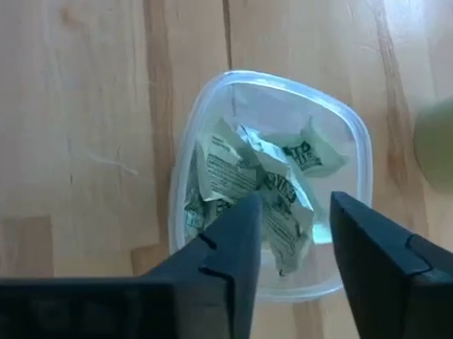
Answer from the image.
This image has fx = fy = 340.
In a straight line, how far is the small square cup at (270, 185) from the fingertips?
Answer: ~0.036 m
